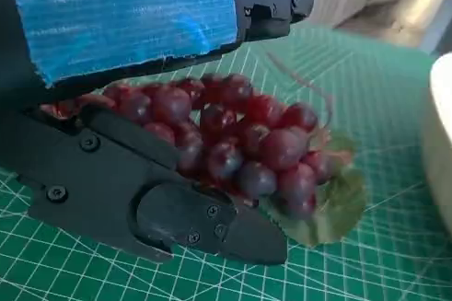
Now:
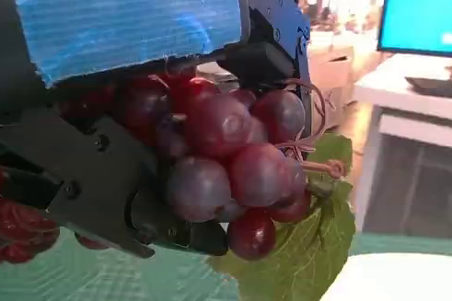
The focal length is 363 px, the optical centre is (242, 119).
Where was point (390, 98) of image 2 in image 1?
out of view
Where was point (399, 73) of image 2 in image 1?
out of view
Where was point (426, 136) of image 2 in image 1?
out of view
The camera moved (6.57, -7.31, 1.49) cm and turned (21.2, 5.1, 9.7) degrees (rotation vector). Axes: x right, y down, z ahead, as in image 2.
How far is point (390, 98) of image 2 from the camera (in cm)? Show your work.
In image 1: out of view, so can't triangulate
Depth ≈ 110.7 cm
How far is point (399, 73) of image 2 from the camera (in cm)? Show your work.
In image 1: out of view, so can't triangulate
Depth ≈ 147.0 cm
